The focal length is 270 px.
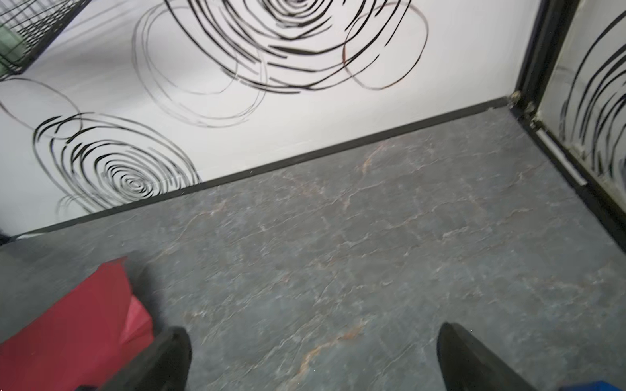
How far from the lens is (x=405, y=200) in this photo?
0.380 m

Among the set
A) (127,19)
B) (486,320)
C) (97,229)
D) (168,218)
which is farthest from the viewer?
(97,229)

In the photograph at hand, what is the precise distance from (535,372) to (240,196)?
0.438 metres

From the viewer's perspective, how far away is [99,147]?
20.33 inches

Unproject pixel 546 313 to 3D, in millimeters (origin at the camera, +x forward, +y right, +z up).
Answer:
(264, 228, -107)

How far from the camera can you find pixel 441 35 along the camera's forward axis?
14.82 inches

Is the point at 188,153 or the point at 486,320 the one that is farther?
the point at 188,153

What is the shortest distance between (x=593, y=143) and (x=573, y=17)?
156 mm

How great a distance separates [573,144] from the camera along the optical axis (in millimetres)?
387

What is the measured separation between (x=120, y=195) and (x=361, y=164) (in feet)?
1.792

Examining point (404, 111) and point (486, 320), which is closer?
point (486, 320)

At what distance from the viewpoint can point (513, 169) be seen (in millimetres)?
355

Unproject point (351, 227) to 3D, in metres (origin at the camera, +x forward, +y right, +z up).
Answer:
(0.383, 0.055, -0.042)

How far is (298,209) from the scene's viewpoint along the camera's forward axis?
43.0 cm

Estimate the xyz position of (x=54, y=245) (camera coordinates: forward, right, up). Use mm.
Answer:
(587, -563, -100)

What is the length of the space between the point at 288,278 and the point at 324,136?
252 millimetres

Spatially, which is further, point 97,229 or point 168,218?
point 97,229

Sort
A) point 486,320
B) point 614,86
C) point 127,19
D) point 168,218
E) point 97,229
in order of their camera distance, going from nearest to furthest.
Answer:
point 486,320 < point 614,86 < point 127,19 < point 168,218 < point 97,229

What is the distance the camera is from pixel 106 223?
22.49 inches

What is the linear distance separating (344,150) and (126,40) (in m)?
0.362

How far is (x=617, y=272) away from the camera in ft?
0.867

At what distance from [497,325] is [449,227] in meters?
0.109

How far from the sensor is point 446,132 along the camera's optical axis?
0.422 m
